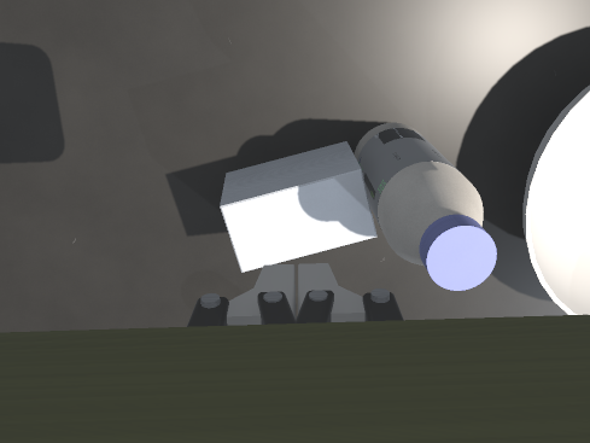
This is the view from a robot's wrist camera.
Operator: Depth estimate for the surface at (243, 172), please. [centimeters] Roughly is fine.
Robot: I'd say 38 centimeters.
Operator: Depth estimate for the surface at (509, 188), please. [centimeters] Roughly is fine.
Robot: I'd say 41 centimeters.
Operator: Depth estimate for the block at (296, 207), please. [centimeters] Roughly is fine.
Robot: I'd say 34 centimeters.
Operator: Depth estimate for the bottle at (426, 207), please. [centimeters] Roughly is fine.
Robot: I'd say 27 centimeters.
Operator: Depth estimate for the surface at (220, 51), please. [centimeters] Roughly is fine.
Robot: I'd say 36 centimeters.
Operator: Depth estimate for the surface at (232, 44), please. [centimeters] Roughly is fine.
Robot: I'd say 36 centimeters.
